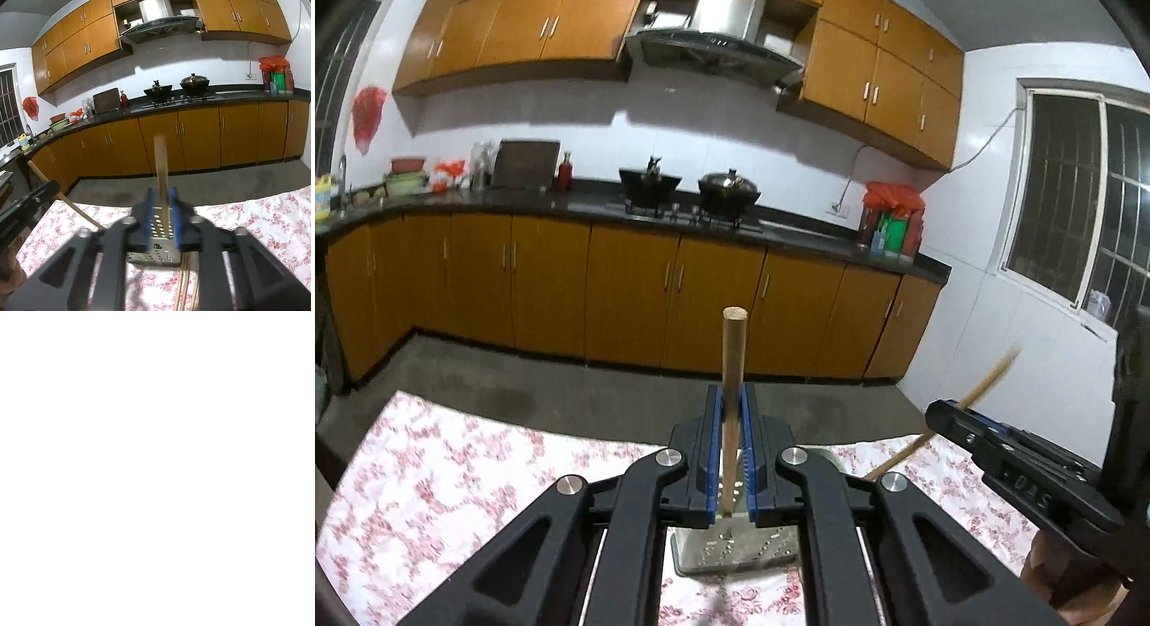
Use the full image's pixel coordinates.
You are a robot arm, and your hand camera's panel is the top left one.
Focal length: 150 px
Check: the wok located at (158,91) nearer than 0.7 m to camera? No.
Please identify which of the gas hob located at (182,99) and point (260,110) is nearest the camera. Point (260,110).
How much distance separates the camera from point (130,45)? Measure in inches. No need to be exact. 59 in.
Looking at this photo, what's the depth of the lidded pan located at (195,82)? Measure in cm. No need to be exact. 129 cm.
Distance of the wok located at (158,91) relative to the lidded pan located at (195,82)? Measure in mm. 384 mm.
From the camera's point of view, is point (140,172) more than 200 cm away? No.
